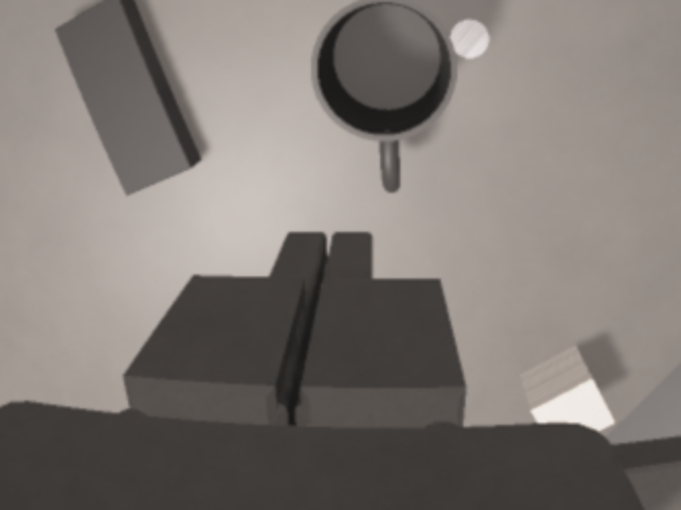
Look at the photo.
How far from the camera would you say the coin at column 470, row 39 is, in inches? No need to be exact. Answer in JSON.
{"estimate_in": 14}
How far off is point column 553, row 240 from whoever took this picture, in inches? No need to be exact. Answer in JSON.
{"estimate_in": 16}
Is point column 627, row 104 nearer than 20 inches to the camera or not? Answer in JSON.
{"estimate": true}
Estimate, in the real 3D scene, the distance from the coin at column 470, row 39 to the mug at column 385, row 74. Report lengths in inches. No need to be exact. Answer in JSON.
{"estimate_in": 2}
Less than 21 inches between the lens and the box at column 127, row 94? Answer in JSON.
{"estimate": true}
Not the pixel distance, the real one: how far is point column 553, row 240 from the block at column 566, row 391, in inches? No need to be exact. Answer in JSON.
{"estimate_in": 4}
